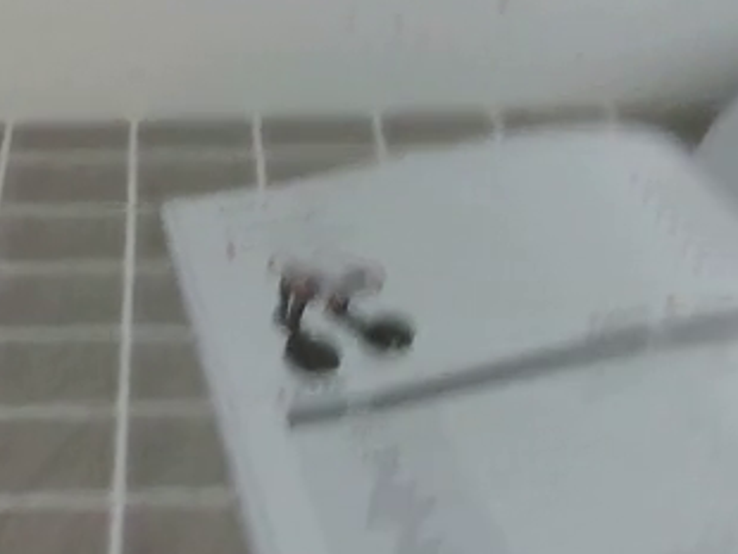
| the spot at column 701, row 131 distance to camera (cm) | 61.6 |
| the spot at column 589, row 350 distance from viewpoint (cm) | 44.8 |
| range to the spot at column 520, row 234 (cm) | 50.8 |
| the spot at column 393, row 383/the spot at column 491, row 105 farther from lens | spot at column 491, row 105 |
